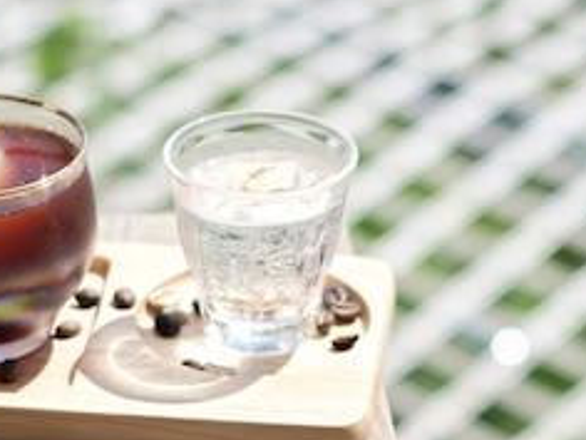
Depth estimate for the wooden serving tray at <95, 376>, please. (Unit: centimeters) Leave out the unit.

103.3

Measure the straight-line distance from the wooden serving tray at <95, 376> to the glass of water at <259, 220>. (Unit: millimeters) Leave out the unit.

77

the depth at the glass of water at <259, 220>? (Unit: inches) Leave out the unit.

41.1

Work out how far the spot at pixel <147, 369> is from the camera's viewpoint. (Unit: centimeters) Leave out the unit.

104.0

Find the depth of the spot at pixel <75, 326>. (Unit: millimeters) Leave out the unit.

1067

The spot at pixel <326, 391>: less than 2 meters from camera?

yes

